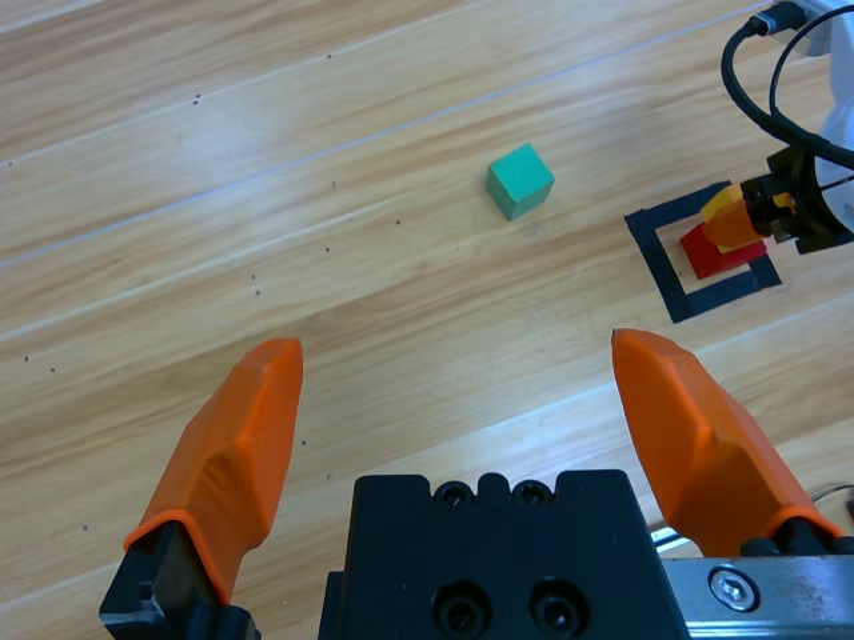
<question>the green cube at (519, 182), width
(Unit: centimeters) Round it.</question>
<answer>5cm.</answer>
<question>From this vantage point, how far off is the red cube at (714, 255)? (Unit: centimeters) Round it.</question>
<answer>41cm.</answer>
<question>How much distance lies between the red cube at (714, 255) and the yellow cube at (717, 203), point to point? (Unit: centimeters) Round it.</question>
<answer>6cm.</answer>
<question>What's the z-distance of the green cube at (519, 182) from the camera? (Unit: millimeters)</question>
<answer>427mm.</answer>
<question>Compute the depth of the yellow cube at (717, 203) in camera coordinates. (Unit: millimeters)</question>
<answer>373mm.</answer>
